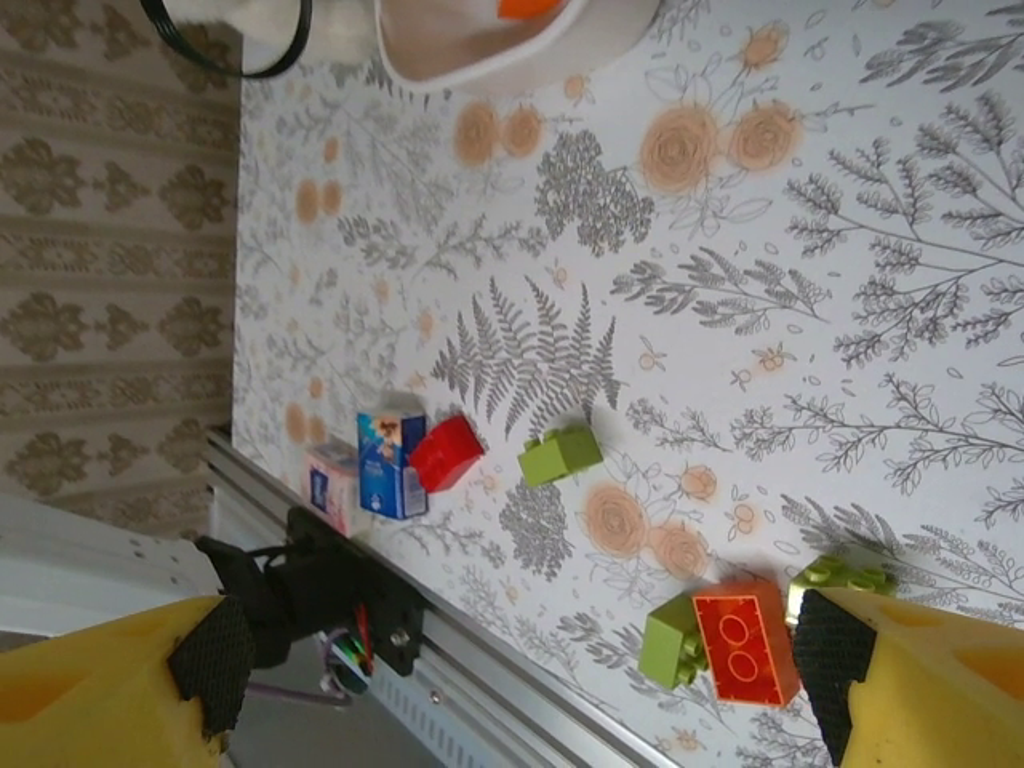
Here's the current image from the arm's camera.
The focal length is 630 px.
If you traced a finger across the picture starting from its right side, would it hit the blue-and-white packet located at 389,461 after the red-orange brick located at 744,644? yes
If you slide a card upward over the picture from the bottom, which of the red-orange brick located at 744,644 or the blue-and-white packet located at 389,461 disappears later? the blue-and-white packet
If the green brick located at 560,455 slid into the blue-and-white packet located at 389,461, which way would the blue-and-white packet located at 389,461 get knocked from the camera's view, left or right? left
Towing the blue-and-white packet located at 389,461 and the red-orange brick located at 744,644 away from the lens together, is the blue-and-white packet located at 389,461 the trailing one? no
If the left and right halves of the photo were swapped, would the red-orange brick located at 744,644 end up in the right half? no
If you rotated this photo by 180 degrees, would the loose red brick located at 448,453 be the lower of the two, compared with the red-orange brick located at 744,644? yes
